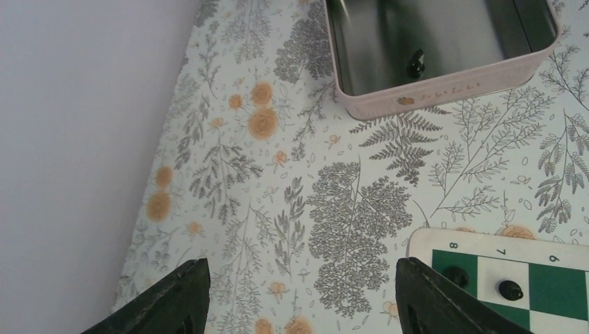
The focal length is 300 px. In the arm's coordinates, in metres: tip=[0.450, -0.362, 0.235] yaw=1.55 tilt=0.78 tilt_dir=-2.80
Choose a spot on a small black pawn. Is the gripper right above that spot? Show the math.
Small black pawn: at (510, 290)
Spot straight below the gripper: (377, 259)
Error right in the image ≈ 0.105 m
Error up in the image ≈ -0.024 m
Image right, in the arm's axes = (cos(yaw), sin(yaw)) = (cos(1.55), sin(1.55)) = (0.021, 1.000)
Image up, in the arm's axes = (-sin(yaw), cos(yaw)) = (-1.000, 0.021)
Move = error right × image right + error up × image up = 0.105 × (0.021, 1.000) + (-0.024) × (-1.000, 0.021) = (0.026, 0.104) m
Target = tip + move = (0.450, -0.362) + (0.026, 0.104) = (0.476, -0.258) m
Distance to move = √(0.026² + 0.104²) = 0.107 m
Lined up (within 0.02 m)? 0.107 ≥ 0.02, so no
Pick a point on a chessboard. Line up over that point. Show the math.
Chessboard: at (524, 275)
Spot straight below the gripper: (377, 259)
Error right in the image ≈ 0.120 m
Error up in the image ≈ -0.014 m
Image right, in the arm's axes = (cos(yaw), sin(yaw)) = (cos(1.55), sin(1.55)) = (0.021, 1.000)
Image up, in the arm's axes = (-sin(yaw), cos(yaw)) = (-1.000, 0.021)
Move = error right × image right + error up × image up = 0.120 × (0.021, 1.000) + (-0.014) × (-1.000, 0.021) = (0.017, 0.120) m
Target = tip + move = (0.450, -0.362) + (0.017, 0.120) = (0.467, -0.242) m
Distance to move = √(0.017² + 0.120²) = 0.121 m
Already lined up (within 0.02 m)? 0.121 ≥ 0.02, so no
